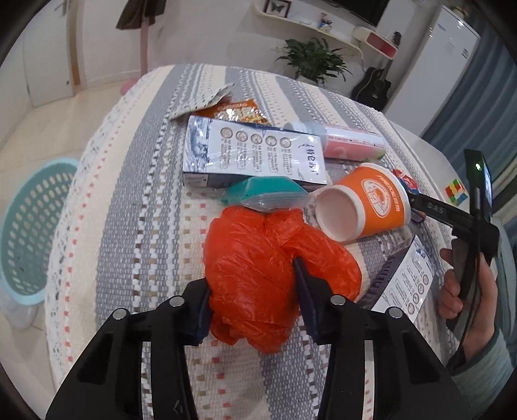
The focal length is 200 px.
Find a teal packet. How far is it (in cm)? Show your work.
Location: (262, 191)
Opposite edges: (264, 176), (264, 212)
Size in the image = 212 − 176 = 36 px
True size ≈ 2.6 cm
Depth = focal length × true size ÷ size in the image = 200 × 2.6 ÷ 36 = 14.4 cm
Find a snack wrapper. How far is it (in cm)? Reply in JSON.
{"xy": [239, 111], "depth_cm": 20.5}
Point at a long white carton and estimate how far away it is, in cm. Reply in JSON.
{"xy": [252, 152], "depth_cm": 16.5}
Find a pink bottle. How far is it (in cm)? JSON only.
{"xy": [349, 142], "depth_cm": 23.4}
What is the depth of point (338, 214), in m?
0.171
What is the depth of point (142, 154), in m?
0.188
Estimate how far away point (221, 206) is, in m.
0.178
